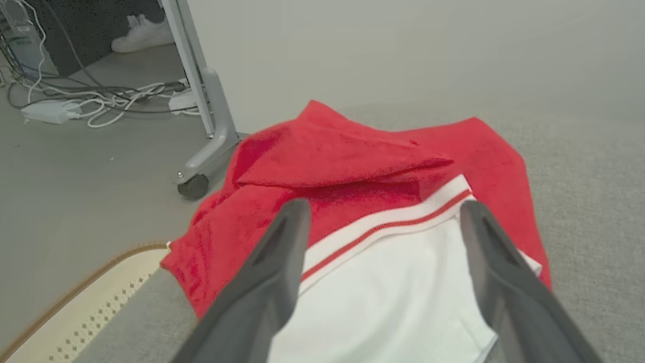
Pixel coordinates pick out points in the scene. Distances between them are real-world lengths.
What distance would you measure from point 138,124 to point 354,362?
1345 mm

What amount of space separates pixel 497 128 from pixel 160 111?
1273 mm

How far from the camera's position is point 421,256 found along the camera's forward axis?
19.9 cm

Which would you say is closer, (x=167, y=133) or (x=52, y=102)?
(x=167, y=133)

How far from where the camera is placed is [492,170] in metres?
0.23

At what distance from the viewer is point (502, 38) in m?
0.60

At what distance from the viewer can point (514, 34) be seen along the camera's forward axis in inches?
23.00

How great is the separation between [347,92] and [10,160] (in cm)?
111.3

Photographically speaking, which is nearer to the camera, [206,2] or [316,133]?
[316,133]

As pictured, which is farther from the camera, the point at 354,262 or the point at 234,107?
the point at 234,107

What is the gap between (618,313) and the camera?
0.17 metres

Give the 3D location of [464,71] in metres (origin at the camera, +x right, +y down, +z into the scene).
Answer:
(0.246, -0.193, 0.659)

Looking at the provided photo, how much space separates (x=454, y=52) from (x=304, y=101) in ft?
1.14

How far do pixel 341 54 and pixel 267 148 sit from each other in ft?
1.83

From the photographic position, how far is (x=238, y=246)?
0.729 feet

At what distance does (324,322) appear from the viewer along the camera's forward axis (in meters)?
0.19

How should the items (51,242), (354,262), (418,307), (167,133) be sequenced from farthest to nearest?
(167,133), (51,242), (354,262), (418,307)

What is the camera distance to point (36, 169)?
1245mm

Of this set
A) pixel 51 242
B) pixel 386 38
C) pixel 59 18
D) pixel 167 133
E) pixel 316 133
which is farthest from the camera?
pixel 59 18

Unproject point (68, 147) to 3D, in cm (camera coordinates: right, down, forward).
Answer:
(-75.9, -10.3, 132.3)

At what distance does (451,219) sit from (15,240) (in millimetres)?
1106

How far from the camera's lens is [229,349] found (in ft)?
0.23

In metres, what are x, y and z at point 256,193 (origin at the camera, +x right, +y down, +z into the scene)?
(-0.037, 0.007, 0.234)
